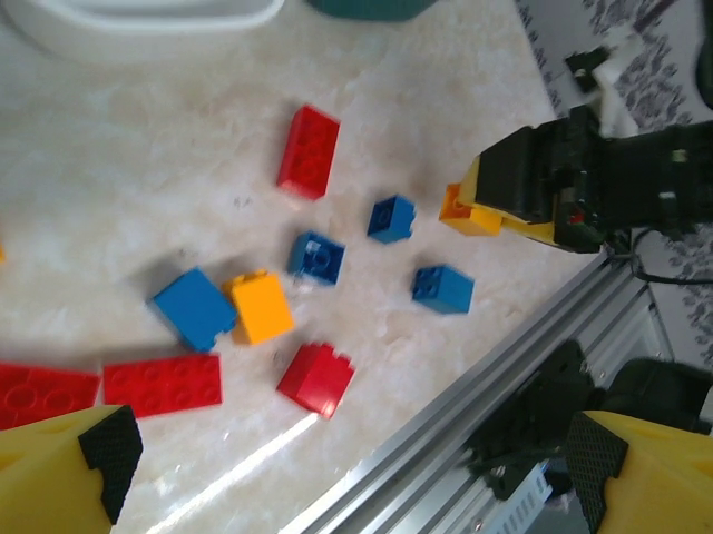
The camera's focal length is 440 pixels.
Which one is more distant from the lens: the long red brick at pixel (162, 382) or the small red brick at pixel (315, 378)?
The small red brick.
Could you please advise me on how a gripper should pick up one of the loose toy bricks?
Close the fingers gently on two opposite flat sides of the brick, then lift it straight up.
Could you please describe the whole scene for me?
Colourful toy building bricks are scattered over a pale, marbled tabletop with a metal rail along its edge. A dark robotic arm with yellow fingers reaches in from the right, and the yellow fingertips of another gripper show at the bottom corners. Parts of a white container and a dark green one can be seen at the top.
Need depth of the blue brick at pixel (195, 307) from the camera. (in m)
Approx. 0.252 meters.
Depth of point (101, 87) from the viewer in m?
Approx. 0.268 meters.
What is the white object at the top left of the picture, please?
A white container, partly in view
